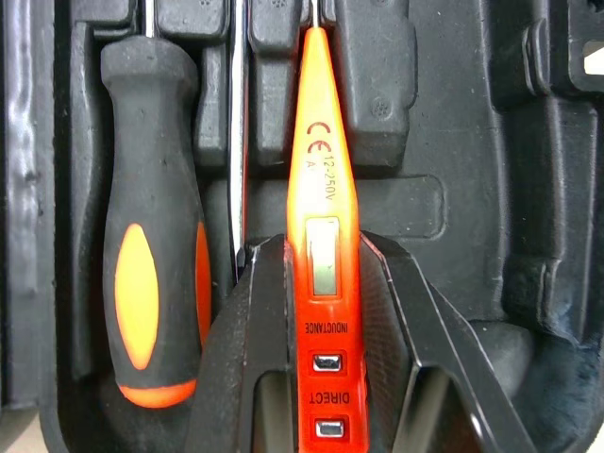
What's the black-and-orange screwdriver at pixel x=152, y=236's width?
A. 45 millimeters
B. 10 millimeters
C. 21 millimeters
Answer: C
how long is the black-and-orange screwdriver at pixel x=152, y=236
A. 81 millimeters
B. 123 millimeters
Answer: A
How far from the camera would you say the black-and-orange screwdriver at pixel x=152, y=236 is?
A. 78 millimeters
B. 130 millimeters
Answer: A
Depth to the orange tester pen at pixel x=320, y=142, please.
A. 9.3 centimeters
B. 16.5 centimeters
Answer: A
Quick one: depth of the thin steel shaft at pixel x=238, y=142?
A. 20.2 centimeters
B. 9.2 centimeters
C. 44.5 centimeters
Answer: B
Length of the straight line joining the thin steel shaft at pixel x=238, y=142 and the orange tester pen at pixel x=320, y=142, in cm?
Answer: 2.0 centimeters
